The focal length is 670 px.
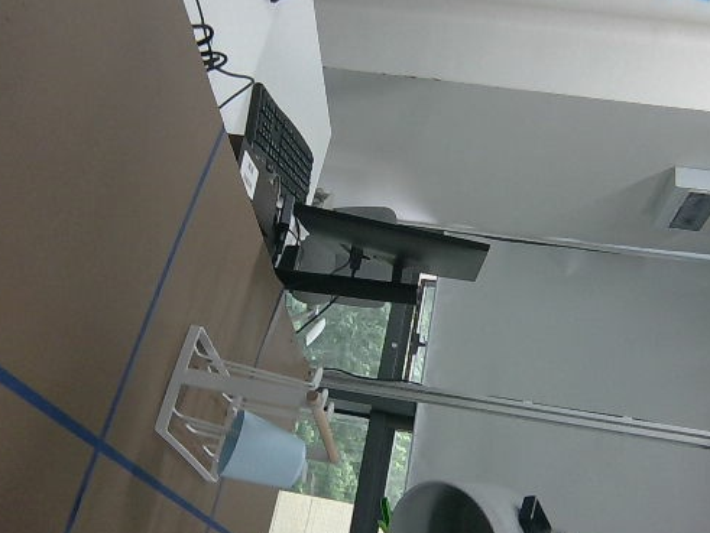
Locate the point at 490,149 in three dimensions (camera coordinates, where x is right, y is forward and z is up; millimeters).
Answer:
(532, 2640, 458)

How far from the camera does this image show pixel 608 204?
9.127 ft

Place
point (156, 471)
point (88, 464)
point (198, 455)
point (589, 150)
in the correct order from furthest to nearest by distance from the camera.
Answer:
point (589, 150) → point (198, 455) → point (156, 471) → point (88, 464)

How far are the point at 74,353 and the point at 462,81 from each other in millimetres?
2038

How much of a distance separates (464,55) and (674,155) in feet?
2.803

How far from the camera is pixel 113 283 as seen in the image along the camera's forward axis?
0.623 metres

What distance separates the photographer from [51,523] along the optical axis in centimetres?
56.8

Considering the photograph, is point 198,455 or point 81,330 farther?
point 198,455

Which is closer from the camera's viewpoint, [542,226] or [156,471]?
[156,471]

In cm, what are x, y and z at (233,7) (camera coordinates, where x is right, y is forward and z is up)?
(-19.0, 107.7, 40.6)

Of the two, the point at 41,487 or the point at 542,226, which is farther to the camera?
the point at 542,226

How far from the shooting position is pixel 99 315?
604 mm

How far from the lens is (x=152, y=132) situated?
65.5cm

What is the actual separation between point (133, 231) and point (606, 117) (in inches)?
82.94

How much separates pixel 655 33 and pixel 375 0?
3.335 ft

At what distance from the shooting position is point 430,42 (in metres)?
2.456

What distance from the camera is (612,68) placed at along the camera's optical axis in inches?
92.39

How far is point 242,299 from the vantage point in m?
0.986

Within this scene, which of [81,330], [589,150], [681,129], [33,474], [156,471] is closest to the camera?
[33,474]

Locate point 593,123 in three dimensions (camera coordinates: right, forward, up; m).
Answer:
(0.854, 2.408, 0.512)

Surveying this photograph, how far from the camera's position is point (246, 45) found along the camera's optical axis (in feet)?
3.788

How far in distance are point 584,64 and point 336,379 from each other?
156.2 centimetres

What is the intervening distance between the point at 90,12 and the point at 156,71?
0.119 m
